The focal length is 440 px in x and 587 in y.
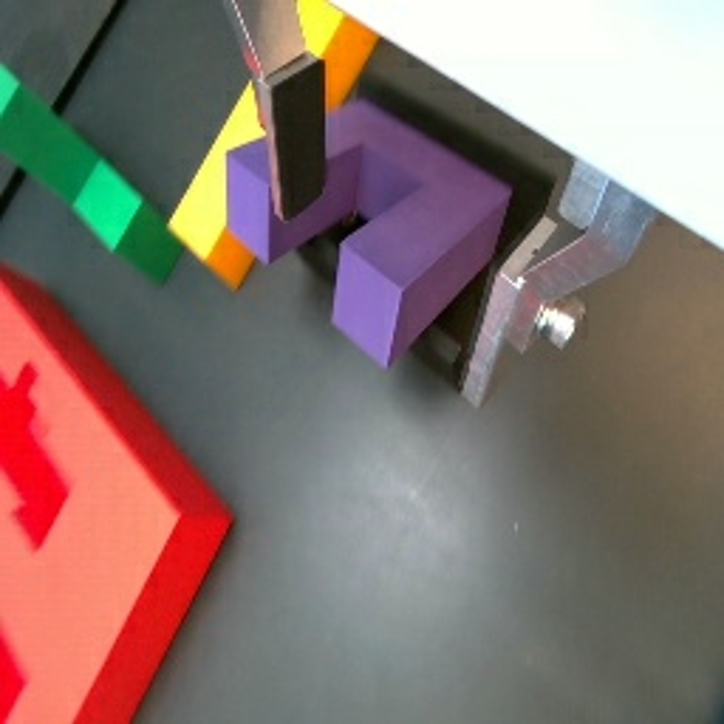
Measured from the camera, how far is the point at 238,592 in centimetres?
25.5

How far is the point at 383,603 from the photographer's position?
0.231 metres

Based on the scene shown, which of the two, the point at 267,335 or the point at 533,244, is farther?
the point at 267,335

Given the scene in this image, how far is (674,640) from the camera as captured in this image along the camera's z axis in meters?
0.192

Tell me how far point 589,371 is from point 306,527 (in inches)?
6.42

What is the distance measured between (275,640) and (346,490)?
73 mm

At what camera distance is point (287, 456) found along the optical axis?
0.263m

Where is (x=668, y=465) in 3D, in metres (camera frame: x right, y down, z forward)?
(0.148, 0.035, 0.206)

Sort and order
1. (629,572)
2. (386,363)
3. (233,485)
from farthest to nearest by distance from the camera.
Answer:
(233,485), (629,572), (386,363)

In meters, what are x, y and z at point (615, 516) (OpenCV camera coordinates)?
(0.124, 0.054, 0.208)

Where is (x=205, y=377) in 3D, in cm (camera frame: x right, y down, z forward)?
(-9.7, 0.6, 29.0)

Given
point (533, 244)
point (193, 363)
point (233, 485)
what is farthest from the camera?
point (193, 363)

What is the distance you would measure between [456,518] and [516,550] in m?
0.030

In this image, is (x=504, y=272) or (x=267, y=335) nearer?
(x=504, y=272)

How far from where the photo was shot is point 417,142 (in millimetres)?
236

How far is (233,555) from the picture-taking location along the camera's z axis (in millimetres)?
260

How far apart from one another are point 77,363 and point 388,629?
0.222 m

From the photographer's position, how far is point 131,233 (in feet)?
0.919

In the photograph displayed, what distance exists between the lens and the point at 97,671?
0.694 ft

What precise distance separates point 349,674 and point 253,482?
97 mm

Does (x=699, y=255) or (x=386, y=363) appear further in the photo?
(x=699, y=255)

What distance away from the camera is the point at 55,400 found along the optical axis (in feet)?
0.832

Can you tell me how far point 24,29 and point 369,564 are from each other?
0.423 metres
